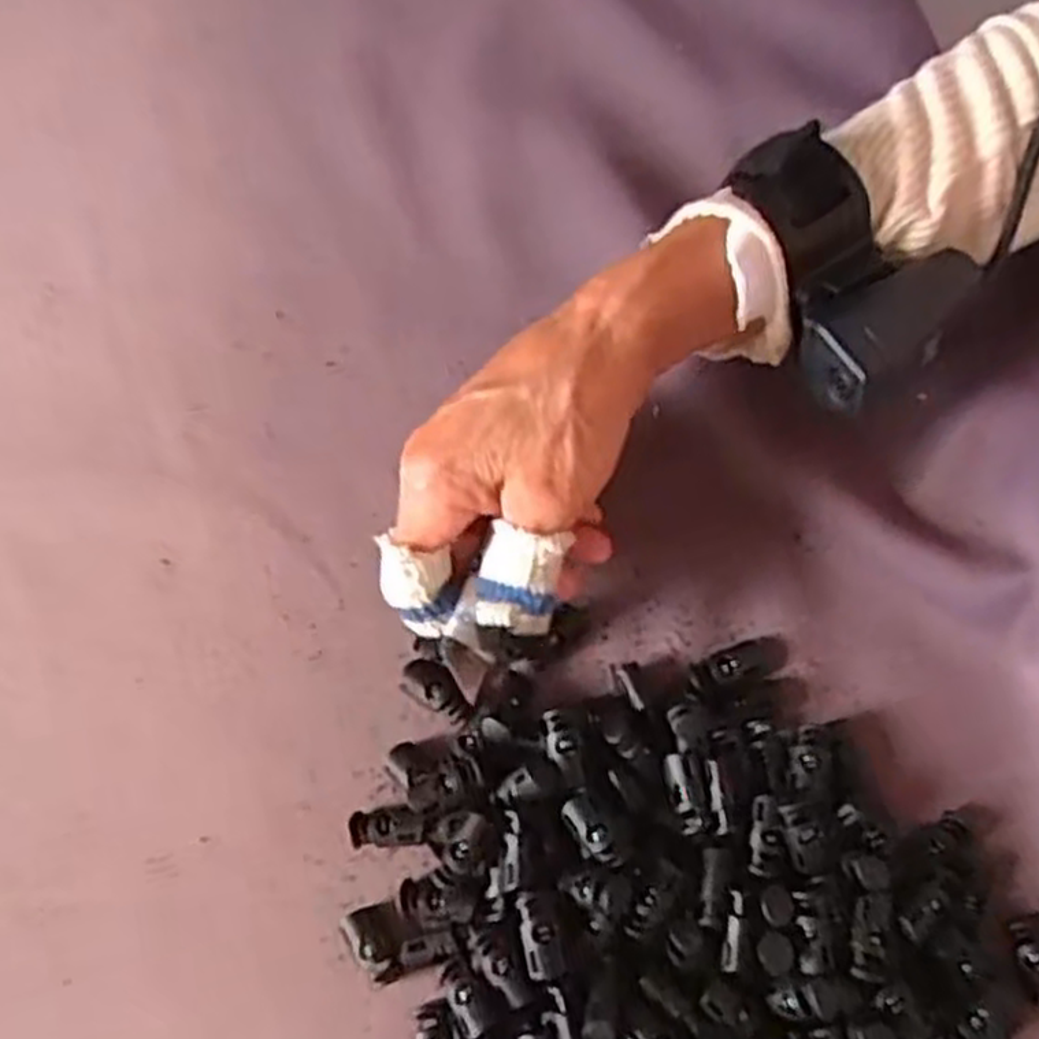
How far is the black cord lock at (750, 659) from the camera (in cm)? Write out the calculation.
Edge pixels: (707, 674), (785, 649)
Real span: about 3.0 cm
Span in the image = sqrt((785 - 707)^2 + (674 - 649)^2) = 82 px
Focal length: about 1010 px
Depth = focal length * real span / span in the image = 1010 * 3.0 / 82 = 37.0 cm
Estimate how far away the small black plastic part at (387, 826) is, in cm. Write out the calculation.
Edge pixels: (348, 832), (427, 821)
Real span: about 2.9 cm
Span in the image = sqrt((427 - 348)^2 + (832 - 821)^2) = 80 px
Depth = focal length * real span / span in the image = 1010 * 2.9 / 80 = 36.6 cm
